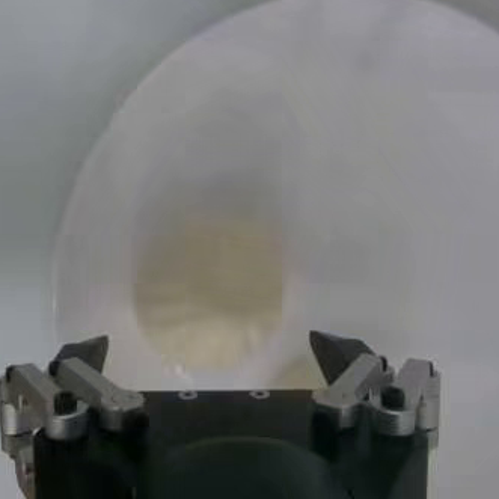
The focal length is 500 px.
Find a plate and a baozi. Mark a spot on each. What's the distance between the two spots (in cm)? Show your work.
Plate: at (427, 171), depth ≈ 27.9 cm
Baozi: at (208, 284), depth ≈ 27.2 cm
Difference in the image plane ≈ 13.9 cm
Depth difference = 27.9 - 27.2 = 0.7 cm
Total distance = √(difference in the image plane² + depth difference²) = √(13.9² + 0.7²) = 13.9 cm
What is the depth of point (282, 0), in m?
0.240
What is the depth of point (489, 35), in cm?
25.4
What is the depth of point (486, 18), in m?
0.282
